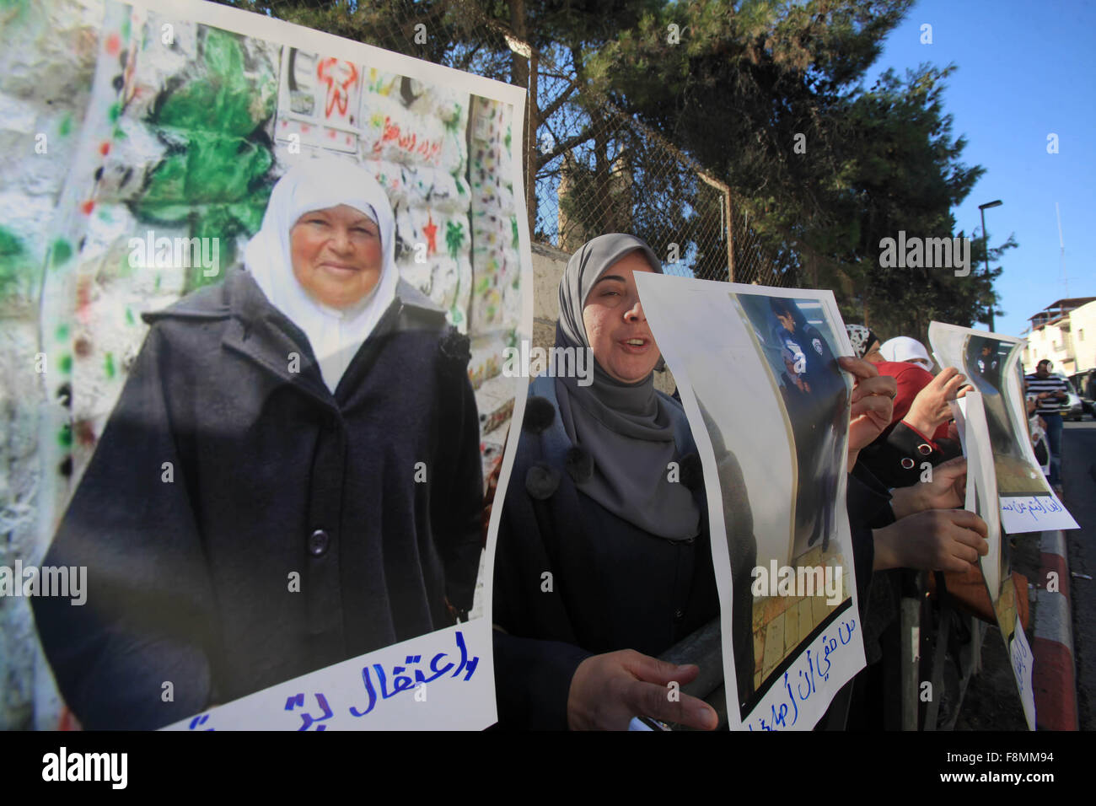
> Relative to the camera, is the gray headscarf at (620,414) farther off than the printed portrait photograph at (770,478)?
Yes.
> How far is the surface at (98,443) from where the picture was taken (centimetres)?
63.4 cm.
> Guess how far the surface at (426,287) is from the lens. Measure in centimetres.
84.9 cm.
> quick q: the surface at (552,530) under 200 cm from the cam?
Yes.
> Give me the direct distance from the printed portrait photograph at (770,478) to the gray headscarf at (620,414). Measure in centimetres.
40.6 cm.
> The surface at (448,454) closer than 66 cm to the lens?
No.
